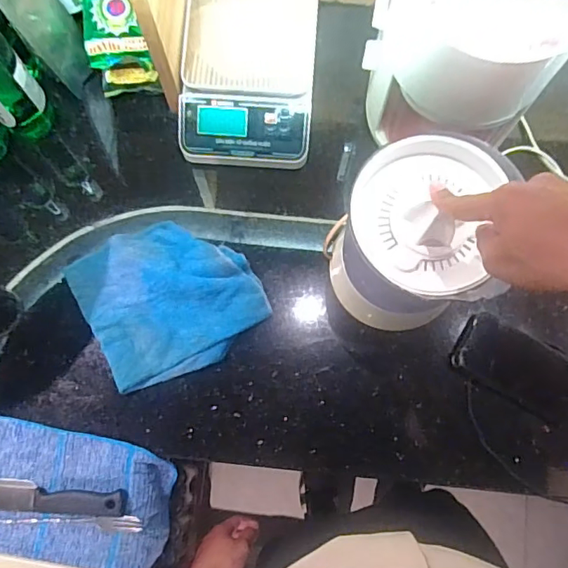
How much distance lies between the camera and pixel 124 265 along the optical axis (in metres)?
0.600

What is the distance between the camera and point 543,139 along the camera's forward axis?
0.670 meters

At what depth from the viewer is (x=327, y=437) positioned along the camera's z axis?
0.569 m

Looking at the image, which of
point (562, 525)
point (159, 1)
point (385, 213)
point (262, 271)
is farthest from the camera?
point (562, 525)

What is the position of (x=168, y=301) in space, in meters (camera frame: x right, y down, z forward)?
(-0.136, 0.024, 0.590)

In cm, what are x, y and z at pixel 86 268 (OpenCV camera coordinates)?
(-23.6, -1.4, 60.3)

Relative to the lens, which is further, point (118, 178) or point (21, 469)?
point (118, 178)

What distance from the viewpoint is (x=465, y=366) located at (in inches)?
22.94

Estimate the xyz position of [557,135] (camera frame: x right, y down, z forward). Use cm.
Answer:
(34.7, -18.2, 67.2)

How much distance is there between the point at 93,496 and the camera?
21.25 inches

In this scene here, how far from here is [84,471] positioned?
554mm

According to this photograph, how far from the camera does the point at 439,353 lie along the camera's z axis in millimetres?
586

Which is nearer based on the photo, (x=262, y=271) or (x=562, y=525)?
(x=262, y=271)

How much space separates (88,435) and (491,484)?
0.473 metres

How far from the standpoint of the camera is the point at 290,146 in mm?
641

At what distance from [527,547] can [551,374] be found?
0.986m

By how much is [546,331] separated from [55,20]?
664 millimetres

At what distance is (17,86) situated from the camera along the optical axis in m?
0.584

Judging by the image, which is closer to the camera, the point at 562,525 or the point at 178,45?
the point at 178,45

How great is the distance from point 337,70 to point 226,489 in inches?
40.07

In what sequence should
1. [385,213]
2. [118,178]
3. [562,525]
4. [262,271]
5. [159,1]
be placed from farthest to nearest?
[562,525], [118,178], [262,271], [159,1], [385,213]

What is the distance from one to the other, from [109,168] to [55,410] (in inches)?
16.36

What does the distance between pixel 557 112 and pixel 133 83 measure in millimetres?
533
